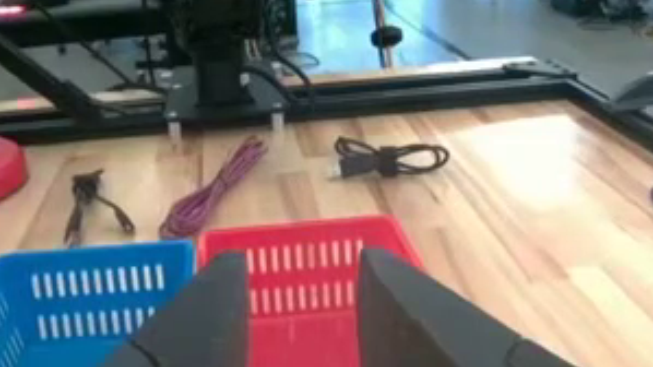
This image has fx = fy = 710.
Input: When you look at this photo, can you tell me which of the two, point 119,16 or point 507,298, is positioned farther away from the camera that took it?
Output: point 119,16
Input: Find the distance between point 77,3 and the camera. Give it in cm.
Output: 114.6
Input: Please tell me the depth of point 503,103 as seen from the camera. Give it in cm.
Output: 77.6
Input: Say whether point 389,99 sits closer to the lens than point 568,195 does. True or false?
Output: false
